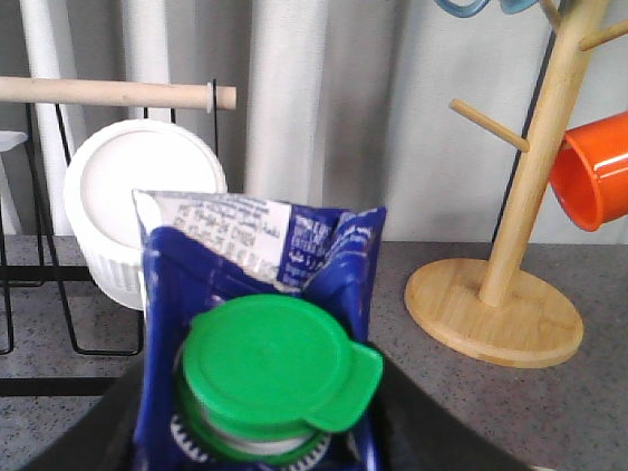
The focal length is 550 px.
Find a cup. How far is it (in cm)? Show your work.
Position in the image: (589, 172)
Endpoints: (588, 124), (588, 230)
Span in the image = 230 - 124 = 106 px
True span ≈ 7.1 cm
Depth = focal length × true span / span in the image = 550 × 7.1 / 106 = 36.8 cm
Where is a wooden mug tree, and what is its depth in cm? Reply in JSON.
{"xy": [495, 313], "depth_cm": 41.6}
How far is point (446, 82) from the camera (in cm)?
46.3
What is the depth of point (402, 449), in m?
0.08
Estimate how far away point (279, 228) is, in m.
0.10
